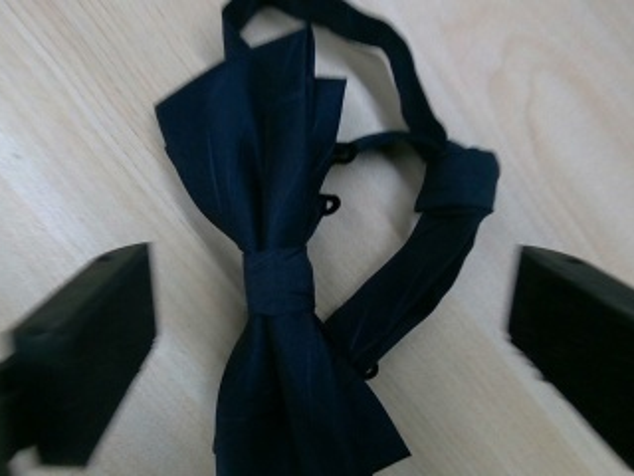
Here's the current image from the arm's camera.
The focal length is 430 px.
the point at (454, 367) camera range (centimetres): 14
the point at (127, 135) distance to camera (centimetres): 12
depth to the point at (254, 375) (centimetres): 10
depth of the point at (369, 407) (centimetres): 11
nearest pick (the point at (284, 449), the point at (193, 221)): point at (284, 449)
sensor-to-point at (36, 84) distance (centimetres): 12
